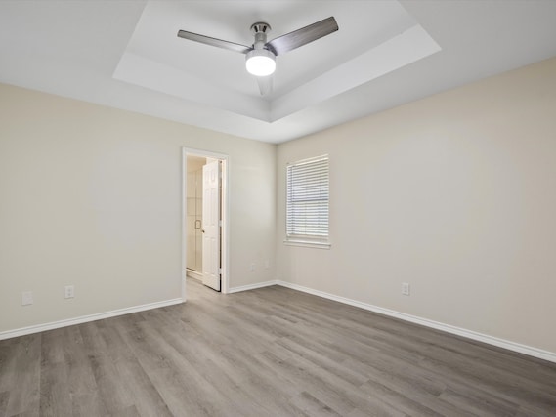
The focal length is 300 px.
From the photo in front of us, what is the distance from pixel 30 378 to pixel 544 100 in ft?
15.2

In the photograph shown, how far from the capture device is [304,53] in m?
2.91

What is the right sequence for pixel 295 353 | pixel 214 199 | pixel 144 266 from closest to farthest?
1. pixel 295 353
2. pixel 144 266
3. pixel 214 199

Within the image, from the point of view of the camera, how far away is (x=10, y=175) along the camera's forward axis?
291 centimetres

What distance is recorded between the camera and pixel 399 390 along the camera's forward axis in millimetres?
2064

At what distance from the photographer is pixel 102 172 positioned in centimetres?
343

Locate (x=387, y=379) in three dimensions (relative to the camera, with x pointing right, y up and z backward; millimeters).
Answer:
(802, -1256, -2195)

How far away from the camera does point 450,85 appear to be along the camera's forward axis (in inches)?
118

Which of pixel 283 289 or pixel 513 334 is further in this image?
pixel 283 289

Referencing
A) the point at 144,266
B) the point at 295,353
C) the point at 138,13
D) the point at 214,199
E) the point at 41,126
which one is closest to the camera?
the point at 138,13

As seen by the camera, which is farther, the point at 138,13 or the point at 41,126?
the point at 41,126

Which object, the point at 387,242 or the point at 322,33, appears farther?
the point at 387,242

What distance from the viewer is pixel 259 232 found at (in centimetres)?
497

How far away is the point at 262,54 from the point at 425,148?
6.68 ft

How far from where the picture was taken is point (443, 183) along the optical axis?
3121 mm

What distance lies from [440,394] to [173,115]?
3.88 meters

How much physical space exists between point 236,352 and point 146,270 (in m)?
1.80

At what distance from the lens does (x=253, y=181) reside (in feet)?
16.1

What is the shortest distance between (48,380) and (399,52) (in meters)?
3.81

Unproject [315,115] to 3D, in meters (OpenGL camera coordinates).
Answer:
(0.46, 1.17, -3.74)

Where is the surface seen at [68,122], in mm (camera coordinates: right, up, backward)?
(-2287, 940, -3234)

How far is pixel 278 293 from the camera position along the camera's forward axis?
179 inches

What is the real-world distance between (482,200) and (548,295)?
0.92 metres
